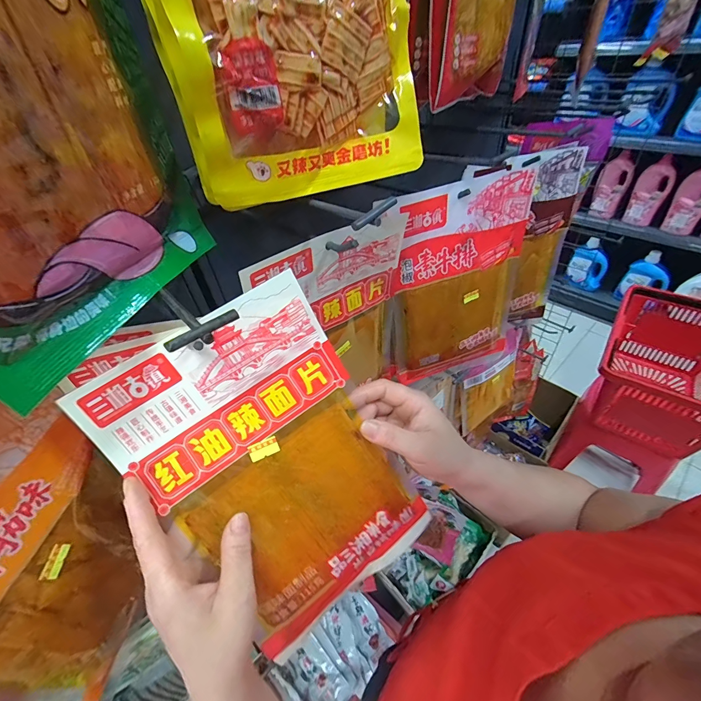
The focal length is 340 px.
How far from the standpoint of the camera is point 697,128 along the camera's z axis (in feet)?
4.774

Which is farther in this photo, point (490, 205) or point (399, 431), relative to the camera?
point (490, 205)

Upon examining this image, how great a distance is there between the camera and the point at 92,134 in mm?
183

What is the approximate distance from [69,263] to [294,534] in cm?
23.8

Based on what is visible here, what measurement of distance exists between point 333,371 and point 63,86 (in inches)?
8.90

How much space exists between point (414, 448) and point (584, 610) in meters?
0.144

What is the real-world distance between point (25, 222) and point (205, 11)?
0.147 m

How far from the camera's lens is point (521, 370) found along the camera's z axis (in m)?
0.985

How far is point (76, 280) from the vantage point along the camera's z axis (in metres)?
0.183

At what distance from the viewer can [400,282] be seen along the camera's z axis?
39.9 centimetres

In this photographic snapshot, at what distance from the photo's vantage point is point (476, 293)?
0.439 m

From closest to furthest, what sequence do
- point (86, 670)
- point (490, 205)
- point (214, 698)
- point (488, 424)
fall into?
point (214, 698) → point (86, 670) → point (490, 205) → point (488, 424)

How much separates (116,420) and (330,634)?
0.885 m

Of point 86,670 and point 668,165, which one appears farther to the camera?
point 668,165

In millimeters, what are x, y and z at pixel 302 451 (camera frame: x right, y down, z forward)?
(-39, 82, 277)

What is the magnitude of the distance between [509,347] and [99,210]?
26.93 inches

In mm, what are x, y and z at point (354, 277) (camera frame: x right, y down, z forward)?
(4, -76, 354)

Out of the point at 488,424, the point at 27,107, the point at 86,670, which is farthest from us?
the point at 488,424

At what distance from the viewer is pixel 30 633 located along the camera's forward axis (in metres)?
0.234

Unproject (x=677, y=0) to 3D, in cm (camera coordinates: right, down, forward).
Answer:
(55.7, -59.7, 58.5)

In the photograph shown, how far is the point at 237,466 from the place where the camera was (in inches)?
10.23

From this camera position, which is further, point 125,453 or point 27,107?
point 125,453

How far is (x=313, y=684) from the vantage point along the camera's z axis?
77.4 centimetres
